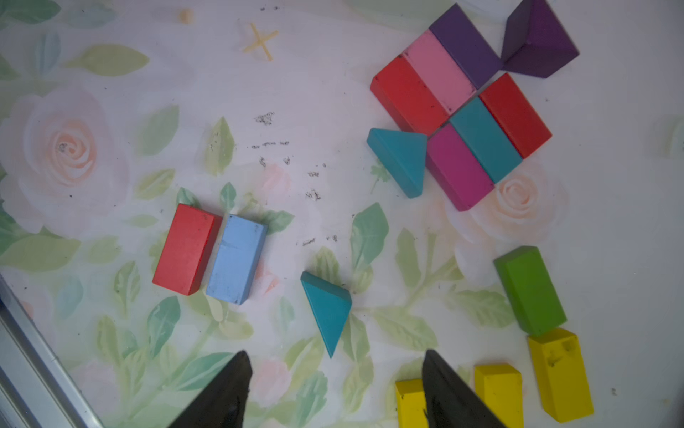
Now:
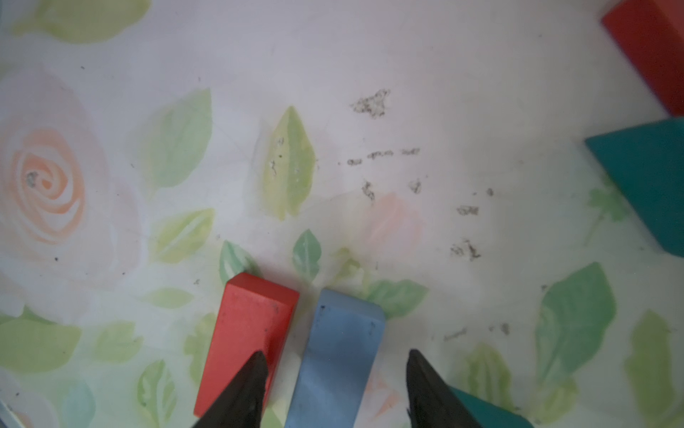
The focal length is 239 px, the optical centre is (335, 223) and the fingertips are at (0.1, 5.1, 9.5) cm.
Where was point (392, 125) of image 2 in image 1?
[275, 129]
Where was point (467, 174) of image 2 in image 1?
[313, 155]
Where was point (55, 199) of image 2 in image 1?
[76, 159]
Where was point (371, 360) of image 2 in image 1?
[256, 248]
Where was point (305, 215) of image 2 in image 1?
[228, 174]
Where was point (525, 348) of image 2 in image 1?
[345, 249]
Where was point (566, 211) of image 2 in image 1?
[361, 176]
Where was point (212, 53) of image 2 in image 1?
[182, 87]
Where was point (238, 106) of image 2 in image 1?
[193, 115]
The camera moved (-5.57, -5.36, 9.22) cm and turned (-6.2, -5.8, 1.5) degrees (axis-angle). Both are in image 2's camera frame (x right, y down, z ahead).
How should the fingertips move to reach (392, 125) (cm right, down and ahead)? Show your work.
Match in image 1: (275, 129)
Lens distortion: small
Corrected for the turn = (275, 129) rotated by (6.2, 5.8, -1.5) degrees = (295, 101)
Parallax in x = 295 - 392 = -97 px
Pixels from centre = 295 - 335 = -40 px
Depth = (focal length · move right - pixels from centre · move ahead) / parallax = (239 · (-5.57) - (-40) · 9.22) / (-97) = (-1331.23 - (-368.8)) / (-97) = -962.43 / (-97) = 9.9 cm
Right of the camera ≈ 2.4 cm
Down from the camera ≈ -3.8 cm
Offset = (right, down, depth) - fingertips = (2.4, -3.8, 9.9) - (0.1, 5.1, 9.5) = (2.3, -8.9, 0.4) cm
Is that point where the fingertips would close? no
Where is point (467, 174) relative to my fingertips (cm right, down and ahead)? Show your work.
Match in image 1: (313, 155)
Lens distortion: small
Corrected for the turn = (313, 155) rotated by (6.2, 5.8, -1.5) degrees = (335, 127)
Parallax in x = 335 - 467 = -132 px
Pixels from centre = 335 - 335 = 0 px
Depth = (focal length · move right - pixels from centre · move ahead) / parallax = (239 · (-5.57) - 0 · 9.22) / (-132) = (-1331.23 - 0) / (-132) = -1331.23 / (-132) = 10.1 cm
Right of the camera ≈ 5.6 cm
Down from the camera ≈ -1.9 cm
Offset = (right, down, depth) - fingertips = (5.6, -1.9, 10.1) - (0.1, 5.1, 9.5) = (5.5, -7.0, 0.6) cm
Is that point where the fingertips would close? no
